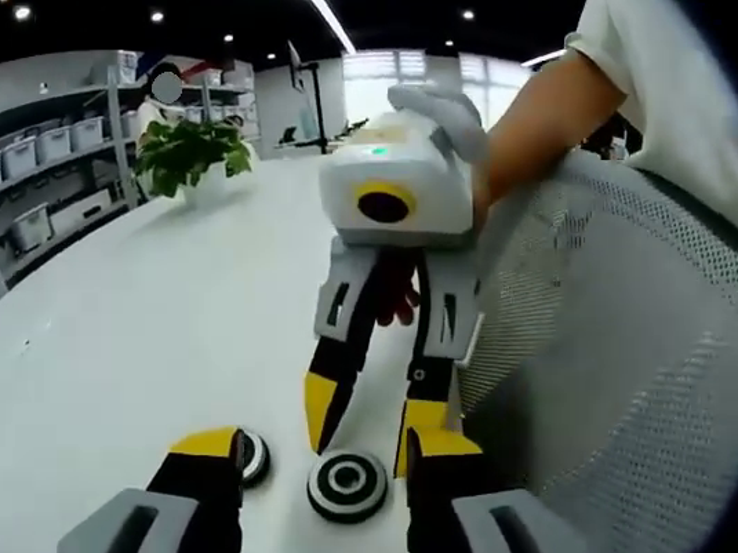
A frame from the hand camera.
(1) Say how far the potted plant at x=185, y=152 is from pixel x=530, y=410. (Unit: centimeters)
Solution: ~87.4 centimeters
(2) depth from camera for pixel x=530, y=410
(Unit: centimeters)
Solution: ~17.3 centimeters
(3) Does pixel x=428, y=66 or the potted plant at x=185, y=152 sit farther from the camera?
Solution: Pixel x=428, y=66
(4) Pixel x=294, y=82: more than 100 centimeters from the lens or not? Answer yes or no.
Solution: Yes
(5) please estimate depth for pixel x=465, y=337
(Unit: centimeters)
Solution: ~14.2 centimeters
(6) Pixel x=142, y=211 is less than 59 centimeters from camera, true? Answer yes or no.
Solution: No
